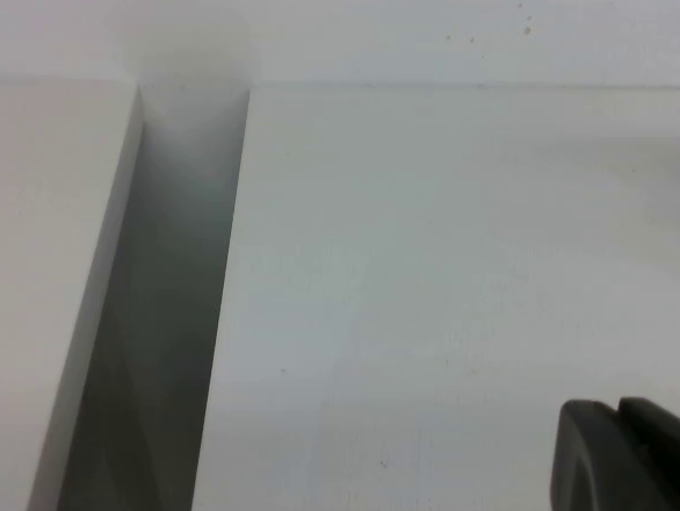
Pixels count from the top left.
**Question:** distance camera the point at column 576, row 474
Tell me briefly.
**Answer:** 0.100 m from the camera.

**Question:** distance camera the point at column 44, row 146
Tell me briefly.
**Answer:** 0.487 m from the camera.

**Question:** distance camera the point at column 330, row 99
Tell me briefly.
**Answer:** 0.545 m from the camera.

**Question:** distance camera the point at column 453, row 403
Tell me briefly.
**Answer:** 0.313 m from the camera.

**Question:** distance camera the point at column 674, row 156
Tell me briefly.
**Answer:** 0.504 m from the camera.

**Question:** distance camera the point at column 606, row 181
Tell me briefly.
**Answer:** 0.471 m from the camera.

